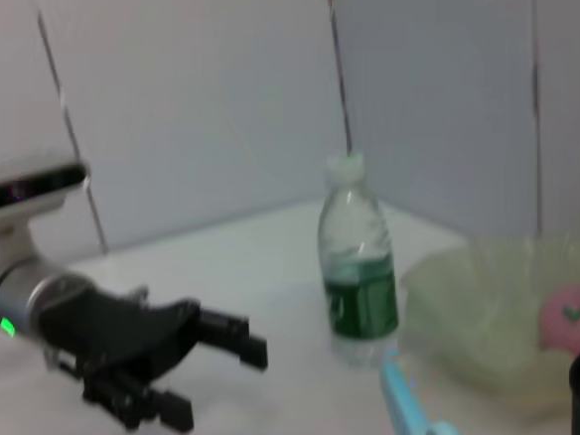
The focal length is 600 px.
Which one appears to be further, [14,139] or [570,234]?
[14,139]

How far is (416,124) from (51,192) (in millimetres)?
494

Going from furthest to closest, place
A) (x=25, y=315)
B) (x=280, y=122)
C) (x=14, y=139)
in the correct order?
1. (x=280, y=122)
2. (x=14, y=139)
3. (x=25, y=315)

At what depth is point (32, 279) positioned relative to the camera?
39.7 cm

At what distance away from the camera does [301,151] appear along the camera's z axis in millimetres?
930

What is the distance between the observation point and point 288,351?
1.783 ft

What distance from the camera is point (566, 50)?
20.49 inches

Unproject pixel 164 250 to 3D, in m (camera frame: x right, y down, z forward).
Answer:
(-0.175, 0.046, 0.838)

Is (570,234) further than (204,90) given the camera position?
No

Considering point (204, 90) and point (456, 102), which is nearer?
point (456, 102)

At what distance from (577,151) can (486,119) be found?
0.393ft

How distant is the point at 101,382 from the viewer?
32.1cm

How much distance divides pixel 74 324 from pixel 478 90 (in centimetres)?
47.1

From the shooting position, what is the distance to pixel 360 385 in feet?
1.571

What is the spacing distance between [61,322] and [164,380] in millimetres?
177

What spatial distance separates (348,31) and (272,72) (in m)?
0.122

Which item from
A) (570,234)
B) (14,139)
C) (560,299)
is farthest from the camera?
(14,139)

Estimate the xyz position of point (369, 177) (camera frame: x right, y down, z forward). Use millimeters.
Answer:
(123, -62, 923)

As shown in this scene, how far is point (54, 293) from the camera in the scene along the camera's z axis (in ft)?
1.289

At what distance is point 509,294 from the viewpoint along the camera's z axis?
55.2 centimetres

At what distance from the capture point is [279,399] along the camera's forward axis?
0.477 m

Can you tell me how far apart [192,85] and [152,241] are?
234 mm

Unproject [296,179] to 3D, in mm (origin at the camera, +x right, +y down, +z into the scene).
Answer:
(10, -60, 940)
